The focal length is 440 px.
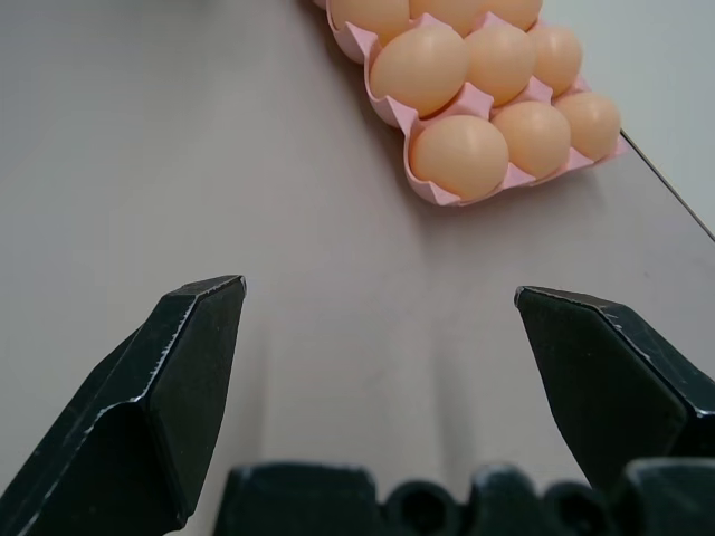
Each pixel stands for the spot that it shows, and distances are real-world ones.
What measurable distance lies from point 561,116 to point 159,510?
0.219 m

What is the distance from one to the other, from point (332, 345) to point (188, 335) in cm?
10.1

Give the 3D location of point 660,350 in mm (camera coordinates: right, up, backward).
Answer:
(46, -13, -66)

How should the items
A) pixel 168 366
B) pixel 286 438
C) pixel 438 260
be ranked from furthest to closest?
pixel 438 260 → pixel 286 438 → pixel 168 366

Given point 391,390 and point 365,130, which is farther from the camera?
point 365,130

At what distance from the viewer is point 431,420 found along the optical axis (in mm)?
165

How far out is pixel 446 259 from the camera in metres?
0.204

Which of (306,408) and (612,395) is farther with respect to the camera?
(306,408)

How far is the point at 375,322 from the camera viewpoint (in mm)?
177

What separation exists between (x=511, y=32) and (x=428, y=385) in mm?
174

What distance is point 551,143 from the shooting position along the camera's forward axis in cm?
20.4

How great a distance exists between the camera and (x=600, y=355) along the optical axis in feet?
0.238

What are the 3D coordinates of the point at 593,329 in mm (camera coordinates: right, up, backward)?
(41, -11, -74)

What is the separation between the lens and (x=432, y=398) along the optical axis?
0.169 m

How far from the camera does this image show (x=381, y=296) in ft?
0.602

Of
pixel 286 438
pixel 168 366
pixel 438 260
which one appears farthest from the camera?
pixel 438 260

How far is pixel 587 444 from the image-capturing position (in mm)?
77

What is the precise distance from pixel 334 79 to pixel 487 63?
0.079 meters

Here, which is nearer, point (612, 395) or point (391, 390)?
point (612, 395)

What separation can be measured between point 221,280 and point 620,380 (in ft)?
0.256

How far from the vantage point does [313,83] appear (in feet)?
0.754

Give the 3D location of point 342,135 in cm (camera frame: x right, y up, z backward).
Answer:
(-0.5, 6.5, -22.0)

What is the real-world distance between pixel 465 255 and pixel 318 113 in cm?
10.1
